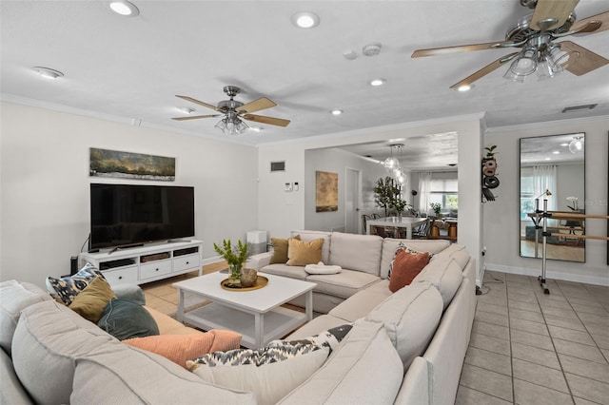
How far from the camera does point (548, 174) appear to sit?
460 centimetres

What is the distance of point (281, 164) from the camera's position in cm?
613

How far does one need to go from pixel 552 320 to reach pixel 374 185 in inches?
247

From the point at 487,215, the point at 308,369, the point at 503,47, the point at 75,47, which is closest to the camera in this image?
the point at 308,369

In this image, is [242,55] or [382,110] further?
[382,110]

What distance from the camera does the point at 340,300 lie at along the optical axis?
2996 millimetres

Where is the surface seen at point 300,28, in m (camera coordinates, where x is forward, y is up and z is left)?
(2.00, 1.23, 0.03)

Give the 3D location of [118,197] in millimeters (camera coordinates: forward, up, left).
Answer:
(3965, 73, 2597)

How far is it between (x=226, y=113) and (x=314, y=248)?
6.34 ft

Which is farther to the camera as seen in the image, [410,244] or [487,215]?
[487,215]

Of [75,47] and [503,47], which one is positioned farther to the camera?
[75,47]

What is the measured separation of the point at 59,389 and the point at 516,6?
9.40 ft

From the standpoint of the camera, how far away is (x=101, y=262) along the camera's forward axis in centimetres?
363

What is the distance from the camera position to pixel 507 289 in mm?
4062

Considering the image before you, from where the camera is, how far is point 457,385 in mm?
1847

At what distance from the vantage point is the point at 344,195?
7.41 meters

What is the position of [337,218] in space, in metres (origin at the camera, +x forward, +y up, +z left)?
(7.04, -0.39, -0.81)

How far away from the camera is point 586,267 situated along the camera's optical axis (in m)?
4.42

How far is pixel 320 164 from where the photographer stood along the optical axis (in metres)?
6.34

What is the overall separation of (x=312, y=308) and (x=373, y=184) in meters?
6.46

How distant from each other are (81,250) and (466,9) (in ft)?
16.4

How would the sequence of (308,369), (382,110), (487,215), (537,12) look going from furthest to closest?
(487,215), (382,110), (537,12), (308,369)

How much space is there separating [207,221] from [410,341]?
16.0ft
